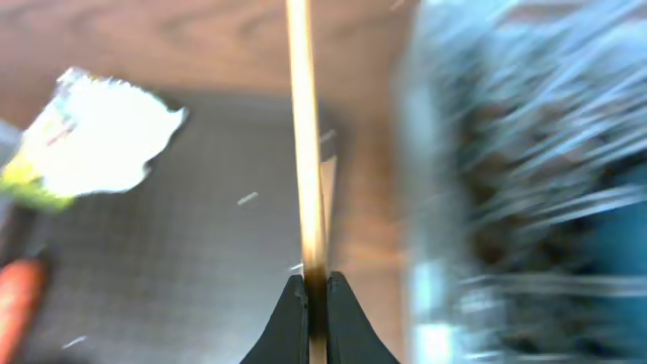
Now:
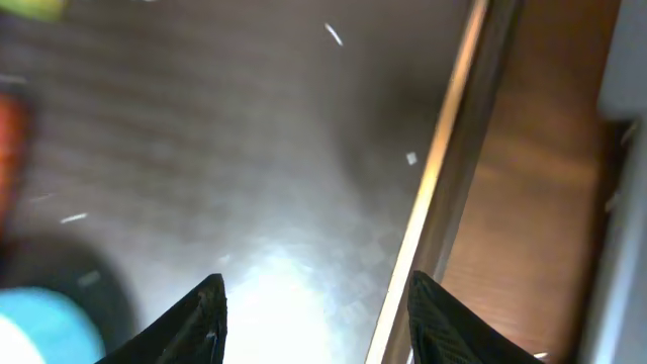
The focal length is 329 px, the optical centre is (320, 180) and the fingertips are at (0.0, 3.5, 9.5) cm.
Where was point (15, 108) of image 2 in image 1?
[39, 268]
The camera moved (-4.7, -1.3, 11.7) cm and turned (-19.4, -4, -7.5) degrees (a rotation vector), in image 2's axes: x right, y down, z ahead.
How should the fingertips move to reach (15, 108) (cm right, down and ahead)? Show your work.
In image 1: (39, 268)
Lens distortion: small
With the camera's turn undone = (39, 268) rotated by (19.4, 4, 7.5) degrees = (78, 120)
Disparity in x = 78 - 15 = 63 px
Pixels from centre = 78 - 320 = -242 px
Depth = (focal length × move right - pixels from centre × move ahead) / disparity = (329 × (-4.7) - (-242) × 11.7) / 63 = (-1546.3 - (-2831.4)) / 63 = 1285.1 / 63 = 20.4 cm
Right of the camera ≈ -19.1 cm
Down from the camera ≈ -4.5 cm
Offset = (right, down, depth) - fingertips = (-19.1, -4.5, 20.4) - (0.0, 3.5, 9.5) = (-19.1, -8.0, 10.9) cm
Would closing now pinch that exact spot? no
